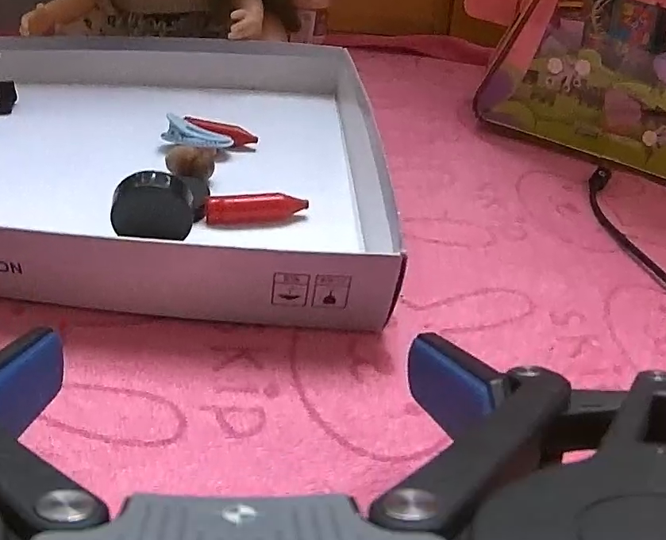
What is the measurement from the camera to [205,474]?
6.42 inches

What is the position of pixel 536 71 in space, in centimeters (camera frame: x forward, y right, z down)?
(34.9, 13.3, -12.1)

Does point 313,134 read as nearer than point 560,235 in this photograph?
No

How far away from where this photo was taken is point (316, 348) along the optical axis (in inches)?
8.25

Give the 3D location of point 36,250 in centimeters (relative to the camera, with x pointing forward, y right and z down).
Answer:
(18.6, -10.1, -0.5)

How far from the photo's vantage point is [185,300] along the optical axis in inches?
7.96

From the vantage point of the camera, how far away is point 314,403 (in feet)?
0.625

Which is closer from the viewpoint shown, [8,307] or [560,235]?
[8,307]

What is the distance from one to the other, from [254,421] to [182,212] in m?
0.090

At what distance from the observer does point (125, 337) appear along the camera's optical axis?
199 millimetres

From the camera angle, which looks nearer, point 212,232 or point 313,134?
point 212,232

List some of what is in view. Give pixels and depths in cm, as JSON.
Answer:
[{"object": "pink toy house", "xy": [637, 6], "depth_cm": 31.0}, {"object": "shallow white box", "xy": [58, 254], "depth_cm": 18.7}]

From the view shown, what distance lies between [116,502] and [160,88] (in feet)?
0.960

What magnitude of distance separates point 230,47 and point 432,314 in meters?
0.236

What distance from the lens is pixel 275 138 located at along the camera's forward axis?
1.082 ft

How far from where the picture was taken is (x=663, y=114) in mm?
331

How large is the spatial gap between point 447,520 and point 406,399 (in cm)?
13.7

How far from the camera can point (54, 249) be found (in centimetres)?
18.6
